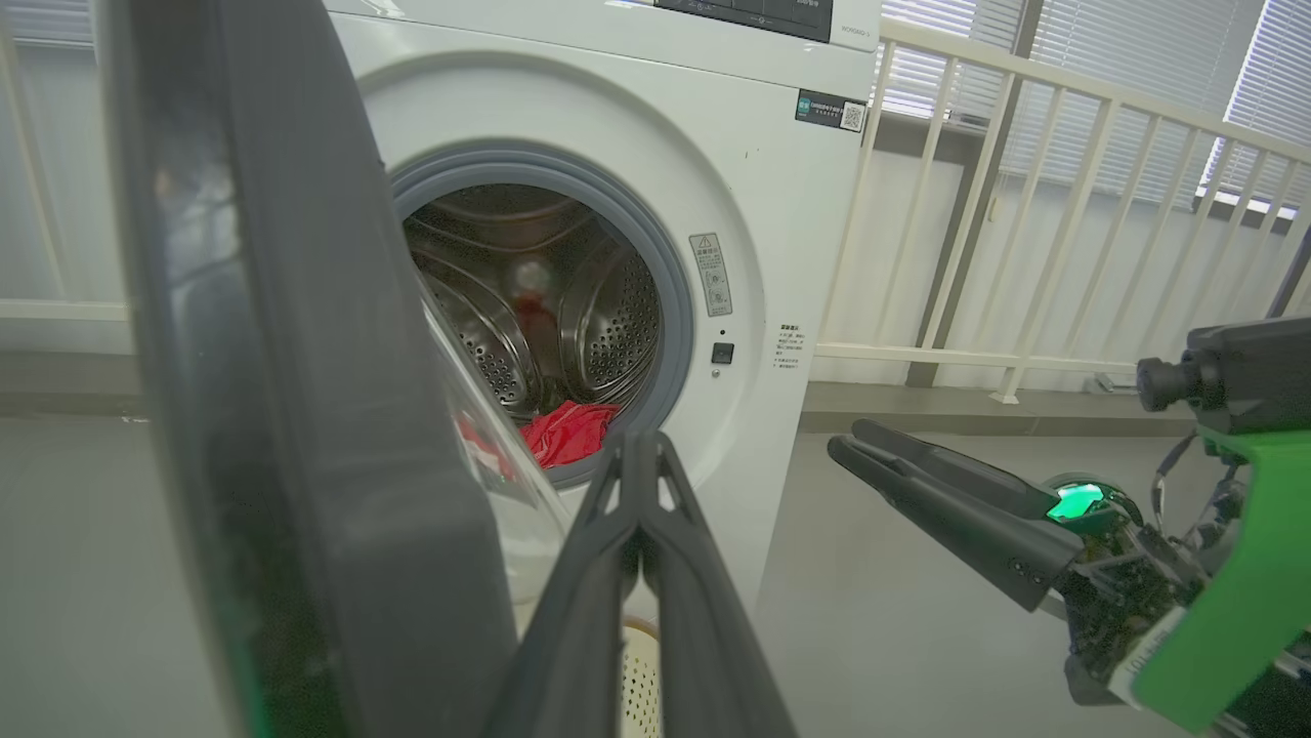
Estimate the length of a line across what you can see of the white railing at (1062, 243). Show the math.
True size: about 92.0 cm
Edges: (1035, 368), (1099, 81)
Size in the image = sqrt((1099 - 1035)^2 + (368 - 81)^2) = 294 px
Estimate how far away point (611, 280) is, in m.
0.813
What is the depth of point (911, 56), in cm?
134.0
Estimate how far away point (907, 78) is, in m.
1.362
